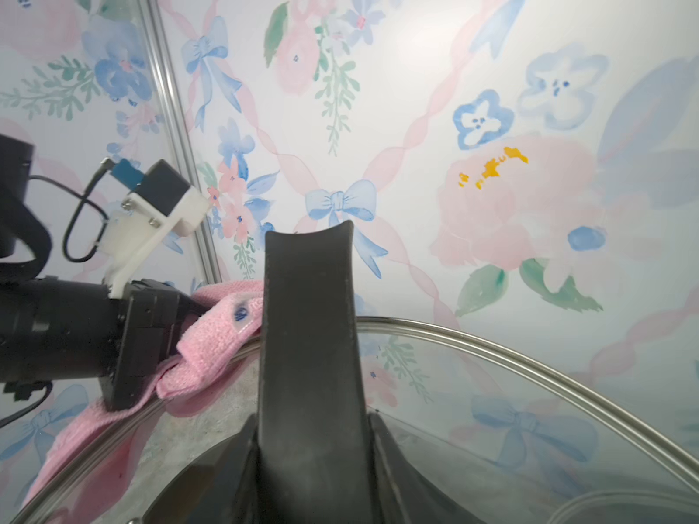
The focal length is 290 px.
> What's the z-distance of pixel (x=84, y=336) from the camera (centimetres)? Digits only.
17.4
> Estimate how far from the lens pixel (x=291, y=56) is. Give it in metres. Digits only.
0.486
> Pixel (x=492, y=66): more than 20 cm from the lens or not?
Yes.
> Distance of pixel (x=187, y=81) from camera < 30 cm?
No.
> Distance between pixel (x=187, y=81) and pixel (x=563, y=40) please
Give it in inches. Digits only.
27.0
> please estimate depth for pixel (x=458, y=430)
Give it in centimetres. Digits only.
51.5
